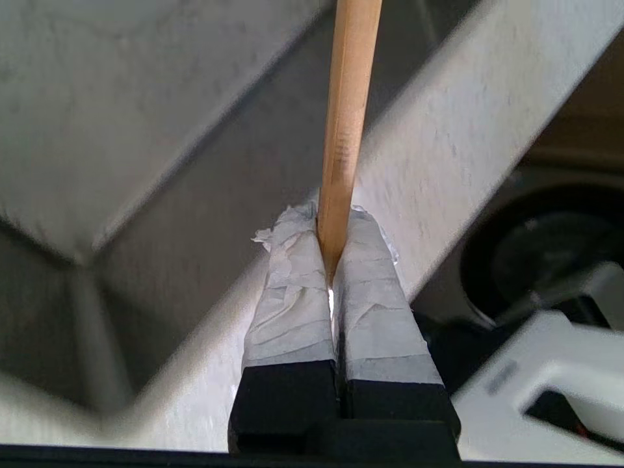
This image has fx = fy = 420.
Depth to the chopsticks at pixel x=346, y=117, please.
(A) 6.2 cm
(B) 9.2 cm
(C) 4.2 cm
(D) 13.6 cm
B

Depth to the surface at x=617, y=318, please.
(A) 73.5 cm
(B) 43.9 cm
B

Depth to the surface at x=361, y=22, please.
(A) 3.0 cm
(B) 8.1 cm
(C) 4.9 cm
B

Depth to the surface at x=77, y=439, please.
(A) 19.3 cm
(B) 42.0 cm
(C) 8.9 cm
A

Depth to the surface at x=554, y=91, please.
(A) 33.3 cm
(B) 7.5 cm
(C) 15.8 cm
A

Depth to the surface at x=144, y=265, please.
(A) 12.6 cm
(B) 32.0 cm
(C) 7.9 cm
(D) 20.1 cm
B

